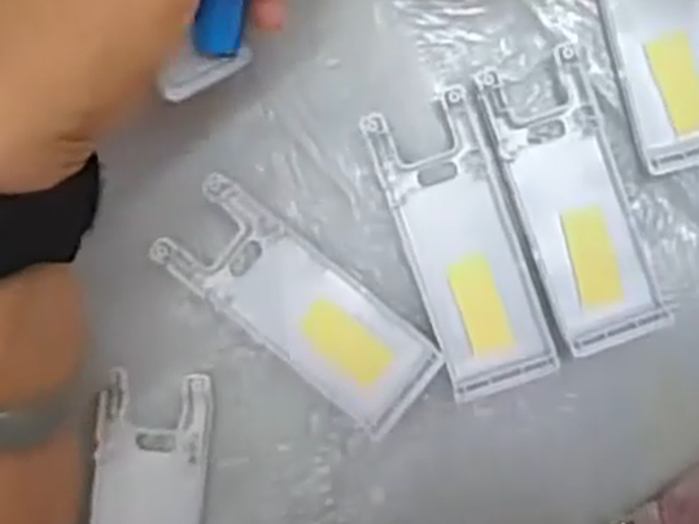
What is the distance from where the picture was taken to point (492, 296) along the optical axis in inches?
14.13

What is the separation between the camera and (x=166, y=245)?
369 mm

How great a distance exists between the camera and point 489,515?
365 millimetres

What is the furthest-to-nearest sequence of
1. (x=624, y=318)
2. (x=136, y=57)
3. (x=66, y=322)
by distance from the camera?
(x=624, y=318) → (x=66, y=322) → (x=136, y=57)

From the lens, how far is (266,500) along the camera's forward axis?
1.238 feet

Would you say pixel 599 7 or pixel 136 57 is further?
pixel 599 7

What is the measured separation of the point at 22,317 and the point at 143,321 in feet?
0.262

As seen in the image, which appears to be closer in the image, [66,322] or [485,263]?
[66,322]

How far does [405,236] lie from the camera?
1.192ft

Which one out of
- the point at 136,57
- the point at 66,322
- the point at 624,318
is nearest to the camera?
the point at 136,57

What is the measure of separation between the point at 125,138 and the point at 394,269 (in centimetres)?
10.8

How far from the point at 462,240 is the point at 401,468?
86 mm

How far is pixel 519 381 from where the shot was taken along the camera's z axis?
1.159 ft

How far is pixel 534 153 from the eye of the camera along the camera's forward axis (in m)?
0.355

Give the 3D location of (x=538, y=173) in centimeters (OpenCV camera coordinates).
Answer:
(6.7, -3.2, 35.5)

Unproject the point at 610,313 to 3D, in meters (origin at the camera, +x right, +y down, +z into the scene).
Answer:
(0.092, 0.018, 0.353)

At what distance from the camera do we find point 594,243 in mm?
355

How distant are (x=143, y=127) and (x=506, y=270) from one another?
140 millimetres

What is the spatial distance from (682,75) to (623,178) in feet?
0.145

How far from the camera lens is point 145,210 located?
378mm

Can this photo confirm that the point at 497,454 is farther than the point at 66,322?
Yes

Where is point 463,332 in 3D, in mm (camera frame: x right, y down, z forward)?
(41, 25, 360)

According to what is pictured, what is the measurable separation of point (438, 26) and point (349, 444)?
0.157 meters
